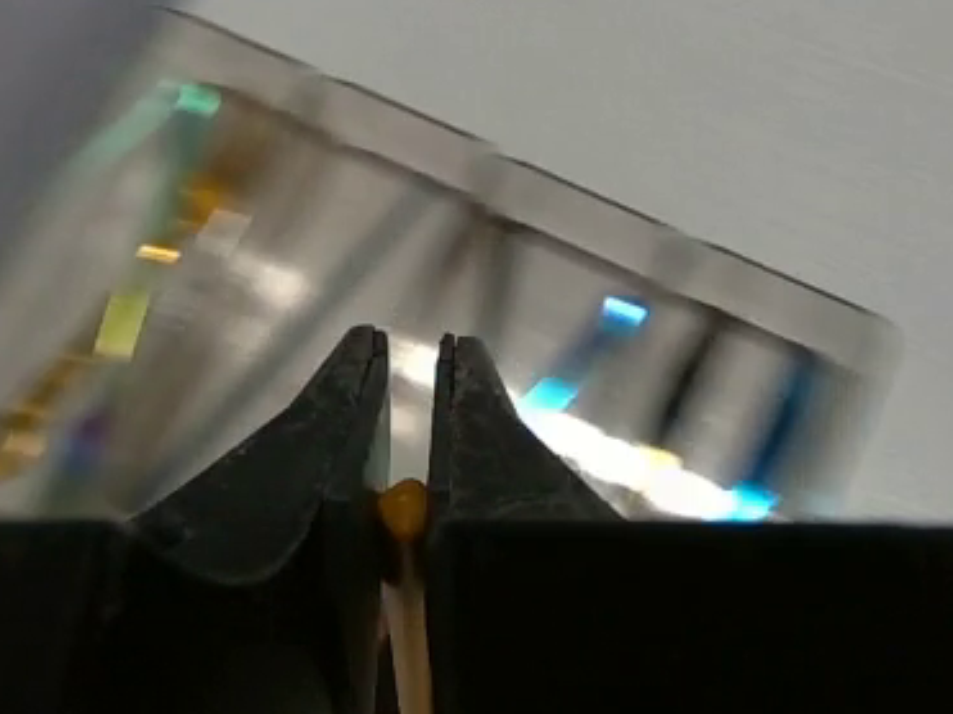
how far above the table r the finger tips The drop is 0.267 m.
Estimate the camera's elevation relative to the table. The camera is at 0.412 m.
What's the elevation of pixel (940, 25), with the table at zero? It's 0.000 m up.
